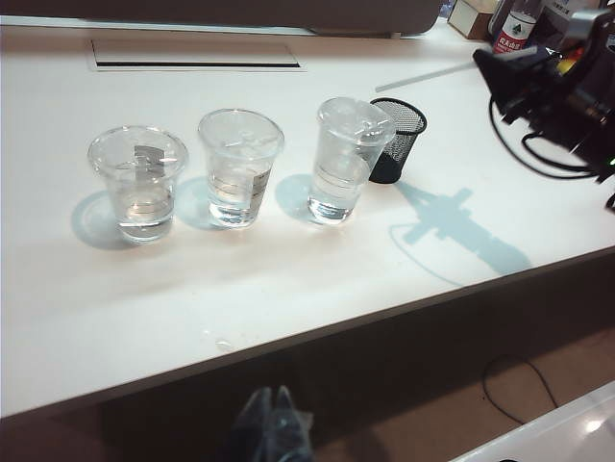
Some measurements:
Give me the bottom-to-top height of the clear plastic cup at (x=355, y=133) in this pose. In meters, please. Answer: 0.154
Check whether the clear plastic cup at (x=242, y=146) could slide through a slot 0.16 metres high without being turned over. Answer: yes
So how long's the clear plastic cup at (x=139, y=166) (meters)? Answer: 0.122
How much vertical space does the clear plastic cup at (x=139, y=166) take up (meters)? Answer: 0.110
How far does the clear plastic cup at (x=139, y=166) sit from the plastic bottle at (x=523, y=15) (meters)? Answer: 1.041
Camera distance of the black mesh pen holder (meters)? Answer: 0.652
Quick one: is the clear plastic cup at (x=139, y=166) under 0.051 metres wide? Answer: no
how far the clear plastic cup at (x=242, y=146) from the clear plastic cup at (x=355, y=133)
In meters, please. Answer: 0.128
